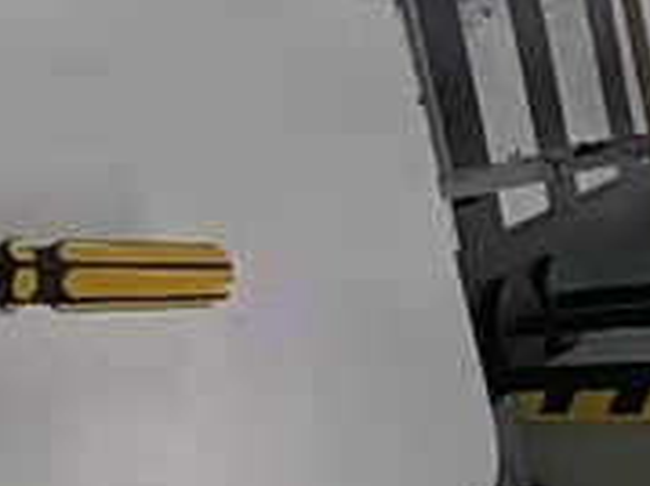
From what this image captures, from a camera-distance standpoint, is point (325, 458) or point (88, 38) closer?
point (88, 38)

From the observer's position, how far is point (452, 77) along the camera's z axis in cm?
239.8

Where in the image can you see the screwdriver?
[121, 273]

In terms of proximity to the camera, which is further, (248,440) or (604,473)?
(604,473)

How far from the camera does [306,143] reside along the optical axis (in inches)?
16.40

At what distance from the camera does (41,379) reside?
10.34 inches

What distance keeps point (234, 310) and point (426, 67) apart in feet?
6.446

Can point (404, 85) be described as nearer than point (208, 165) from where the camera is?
No

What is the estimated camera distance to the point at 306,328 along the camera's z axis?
394 millimetres

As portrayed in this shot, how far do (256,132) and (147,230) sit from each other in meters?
0.092

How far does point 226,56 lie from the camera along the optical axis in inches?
14.68

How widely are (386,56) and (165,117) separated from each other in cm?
20.1

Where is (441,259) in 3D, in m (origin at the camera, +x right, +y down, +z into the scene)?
(0.070, 0.011, 0.517)

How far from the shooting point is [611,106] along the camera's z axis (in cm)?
361.1

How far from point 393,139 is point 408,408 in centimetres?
15.9

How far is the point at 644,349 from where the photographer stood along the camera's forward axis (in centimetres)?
243.8

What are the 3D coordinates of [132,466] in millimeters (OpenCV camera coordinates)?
(-74, 85, 291)

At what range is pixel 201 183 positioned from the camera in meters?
0.346
